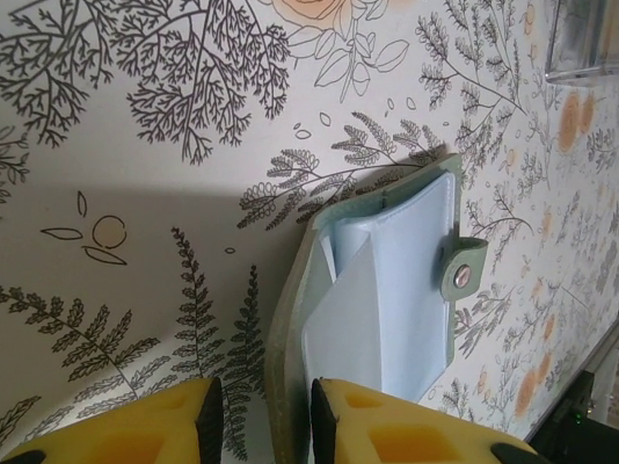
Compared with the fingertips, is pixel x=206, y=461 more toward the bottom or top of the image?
bottom

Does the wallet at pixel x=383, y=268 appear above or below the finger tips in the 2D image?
above

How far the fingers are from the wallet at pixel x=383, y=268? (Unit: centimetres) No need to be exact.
7 cm

